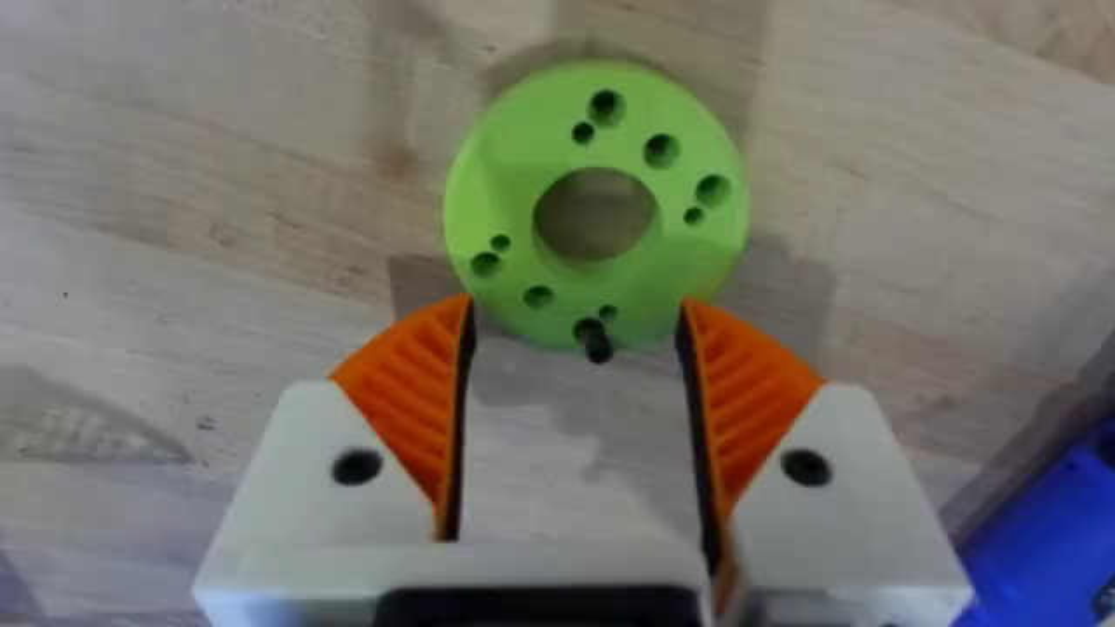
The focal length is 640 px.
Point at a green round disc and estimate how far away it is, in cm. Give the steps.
Position in the image: (598, 114)
Opposite edges: (445, 204), (746, 204)
Apparent size = 746 - 445 = 301 px
True size ≈ 8.7 cm
Depth = focal length · true size / apparent size = 640 · 8.7 / 301 = 18.5 cm
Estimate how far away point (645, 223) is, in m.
0.205
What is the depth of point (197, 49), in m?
0.180
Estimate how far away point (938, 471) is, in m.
0.261
